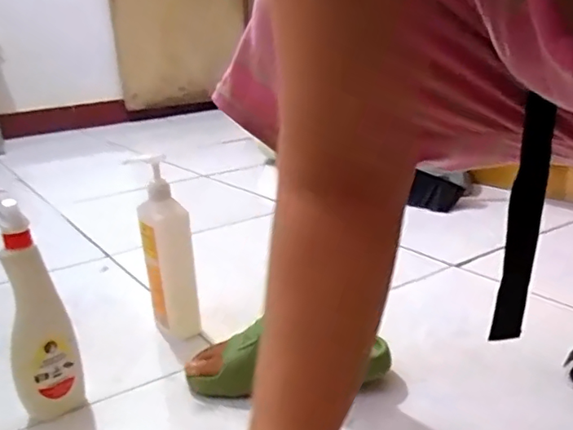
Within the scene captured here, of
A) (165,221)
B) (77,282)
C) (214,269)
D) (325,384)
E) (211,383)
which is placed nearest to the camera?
(325,384)

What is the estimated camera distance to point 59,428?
2.000 ft

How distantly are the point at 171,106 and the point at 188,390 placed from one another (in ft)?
7.326

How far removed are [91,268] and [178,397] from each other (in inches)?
17.49

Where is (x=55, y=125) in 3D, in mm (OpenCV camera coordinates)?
(-1119, -414, 2541)

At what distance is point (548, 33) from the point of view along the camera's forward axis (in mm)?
217

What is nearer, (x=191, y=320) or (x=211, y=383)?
(x=211, y=383)

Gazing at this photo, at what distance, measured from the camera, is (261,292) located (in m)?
1.147

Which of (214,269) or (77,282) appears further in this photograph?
(214,269)

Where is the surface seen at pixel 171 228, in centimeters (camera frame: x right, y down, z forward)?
(-15.7, 2.2, 70.2)

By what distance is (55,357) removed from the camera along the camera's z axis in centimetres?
57.2

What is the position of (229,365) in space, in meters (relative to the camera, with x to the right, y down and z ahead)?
(-0.073, 0.191, 0.636)

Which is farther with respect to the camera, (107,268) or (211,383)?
(107,268)

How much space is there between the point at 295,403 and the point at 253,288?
851mm

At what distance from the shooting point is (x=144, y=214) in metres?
0.716

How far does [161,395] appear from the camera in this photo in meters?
0.629

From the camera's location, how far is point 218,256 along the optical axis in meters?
1.143

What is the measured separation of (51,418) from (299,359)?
0.431 m

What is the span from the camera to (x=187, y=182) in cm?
168.2

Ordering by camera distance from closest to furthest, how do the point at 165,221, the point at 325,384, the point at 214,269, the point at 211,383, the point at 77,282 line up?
the point at 325,384 → the point at 211,383 → the point at 165,221 → the point at 77,282 → the point at 214,269

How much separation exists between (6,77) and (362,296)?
2.632 meters

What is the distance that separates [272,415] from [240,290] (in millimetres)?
846

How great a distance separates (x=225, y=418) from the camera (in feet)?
1.900
